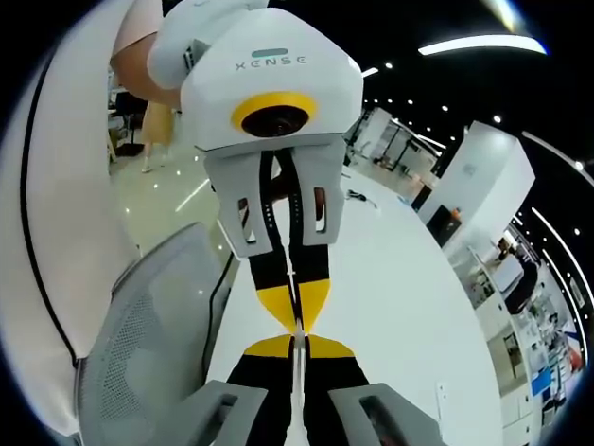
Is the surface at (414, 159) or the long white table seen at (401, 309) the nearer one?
the long white table seen at (401, 309)

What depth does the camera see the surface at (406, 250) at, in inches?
33.2 inches

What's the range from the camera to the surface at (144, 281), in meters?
0.197 meters

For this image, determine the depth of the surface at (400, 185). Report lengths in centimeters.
477.7 centimeters

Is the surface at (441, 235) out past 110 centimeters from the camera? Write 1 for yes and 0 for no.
1

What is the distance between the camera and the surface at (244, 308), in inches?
14.1 inches

